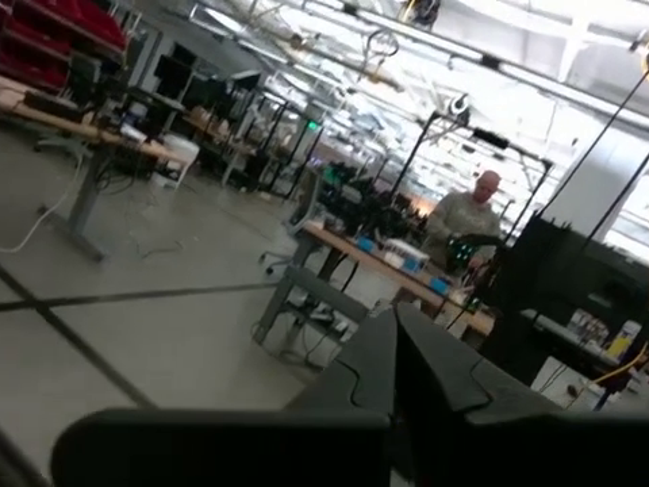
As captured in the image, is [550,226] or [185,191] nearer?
[550,226]

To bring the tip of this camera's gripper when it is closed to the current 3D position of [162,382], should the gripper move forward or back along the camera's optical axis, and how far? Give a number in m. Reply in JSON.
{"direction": "forward", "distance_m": 1.873}

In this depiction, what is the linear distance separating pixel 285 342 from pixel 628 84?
3383mm

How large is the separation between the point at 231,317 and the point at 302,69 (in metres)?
3.427

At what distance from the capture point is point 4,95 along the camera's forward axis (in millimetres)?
2096

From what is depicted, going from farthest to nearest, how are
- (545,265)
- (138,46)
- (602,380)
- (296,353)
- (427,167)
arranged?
1. (138,46)
2. (427,167)
3. (296,353)
4. (545,265)
5. (602,380)

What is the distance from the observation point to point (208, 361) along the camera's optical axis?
2296mm

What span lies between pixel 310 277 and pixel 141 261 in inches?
48.82

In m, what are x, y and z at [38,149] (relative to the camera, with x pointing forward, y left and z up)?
(4.205, 2.682, 0.882)

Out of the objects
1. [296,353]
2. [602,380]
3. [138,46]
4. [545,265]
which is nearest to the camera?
[602,380]

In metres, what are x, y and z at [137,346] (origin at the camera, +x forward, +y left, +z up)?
(2.138, 0.899, -0.499)

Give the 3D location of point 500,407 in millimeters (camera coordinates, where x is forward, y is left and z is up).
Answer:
(56, -23, -22)

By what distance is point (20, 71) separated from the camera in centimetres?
393.8

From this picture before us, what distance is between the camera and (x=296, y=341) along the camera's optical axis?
299.2 centimetres

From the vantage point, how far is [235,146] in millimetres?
5357

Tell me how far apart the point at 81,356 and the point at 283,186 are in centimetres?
371.7

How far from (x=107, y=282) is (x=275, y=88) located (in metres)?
3.478

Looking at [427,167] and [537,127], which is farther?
[537,127]

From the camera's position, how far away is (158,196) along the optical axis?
464.6cm

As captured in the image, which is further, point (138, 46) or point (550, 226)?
point (138, 46)

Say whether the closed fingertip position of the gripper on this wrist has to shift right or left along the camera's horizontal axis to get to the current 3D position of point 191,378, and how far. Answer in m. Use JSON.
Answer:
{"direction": "left", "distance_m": 0.649}

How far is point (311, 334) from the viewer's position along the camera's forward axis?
322.4cm

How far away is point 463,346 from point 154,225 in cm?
398.1

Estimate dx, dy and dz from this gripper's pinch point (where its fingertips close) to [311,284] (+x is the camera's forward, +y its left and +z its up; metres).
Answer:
(2.476, 0.088, -0.225)

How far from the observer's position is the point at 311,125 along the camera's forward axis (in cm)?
519.4

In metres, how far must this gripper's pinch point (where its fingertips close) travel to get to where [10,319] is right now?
2.275

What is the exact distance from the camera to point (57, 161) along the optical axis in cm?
412.6
